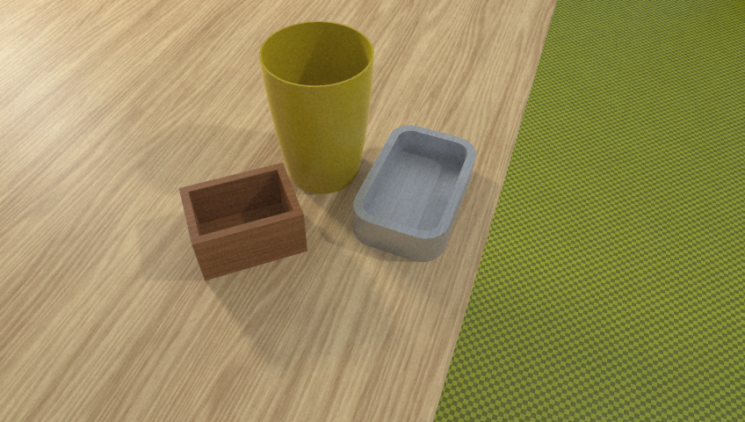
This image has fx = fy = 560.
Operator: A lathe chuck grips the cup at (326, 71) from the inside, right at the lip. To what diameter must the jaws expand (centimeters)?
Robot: 8
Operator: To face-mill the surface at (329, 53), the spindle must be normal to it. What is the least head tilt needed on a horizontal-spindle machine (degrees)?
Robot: 3
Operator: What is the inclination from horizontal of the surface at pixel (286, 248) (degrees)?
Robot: 90
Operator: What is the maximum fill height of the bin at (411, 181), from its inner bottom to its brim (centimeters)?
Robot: 2
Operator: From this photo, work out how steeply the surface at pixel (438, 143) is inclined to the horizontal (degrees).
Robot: 90
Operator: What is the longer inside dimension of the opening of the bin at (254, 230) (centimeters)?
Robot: 7
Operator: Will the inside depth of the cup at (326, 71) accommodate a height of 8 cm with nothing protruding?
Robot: yes
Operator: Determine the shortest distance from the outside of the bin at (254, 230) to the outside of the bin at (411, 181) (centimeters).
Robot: 4
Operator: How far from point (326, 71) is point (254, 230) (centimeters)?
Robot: 15
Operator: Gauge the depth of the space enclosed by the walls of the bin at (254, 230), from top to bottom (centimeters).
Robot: 4
